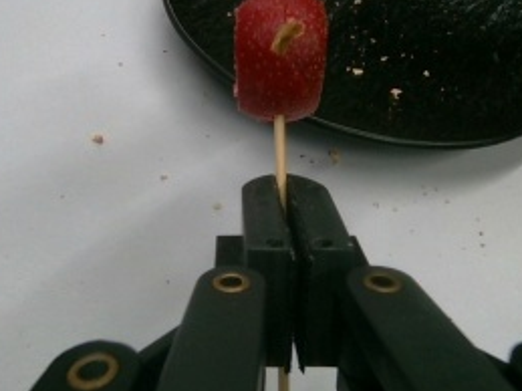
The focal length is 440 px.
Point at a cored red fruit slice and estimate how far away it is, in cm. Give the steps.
Location: (281, 19)
Edge pixels: (234, 54), (325, 54)
Size in the image = 325 − 234 = 91 px
True size ≈ 2.0 cm
Distance from the camera = focal length × true size / size in the image = 440 × 2.0 / 91 = 9.7 cm
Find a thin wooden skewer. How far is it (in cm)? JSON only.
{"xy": [281, 172], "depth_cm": 10.3}
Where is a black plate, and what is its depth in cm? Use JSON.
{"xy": [448, 35], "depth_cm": 23.5}
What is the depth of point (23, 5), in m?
0.223
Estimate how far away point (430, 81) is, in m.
0.207
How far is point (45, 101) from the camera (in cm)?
18.5
